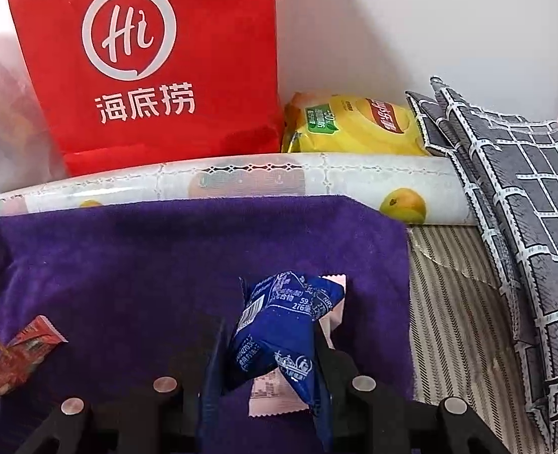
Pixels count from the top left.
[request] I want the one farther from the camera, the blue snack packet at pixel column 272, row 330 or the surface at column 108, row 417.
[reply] the blue snack packet at pixel column 272, row 330
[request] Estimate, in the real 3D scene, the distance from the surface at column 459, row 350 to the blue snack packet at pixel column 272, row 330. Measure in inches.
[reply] approximately 5.9 inches
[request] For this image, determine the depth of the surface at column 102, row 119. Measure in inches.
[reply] approximately 9.2 inches
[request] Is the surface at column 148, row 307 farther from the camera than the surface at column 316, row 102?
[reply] no
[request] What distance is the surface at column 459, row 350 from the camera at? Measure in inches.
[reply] approximately 6.5 inches
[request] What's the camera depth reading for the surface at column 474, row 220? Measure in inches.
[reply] approximately 8.9 inches
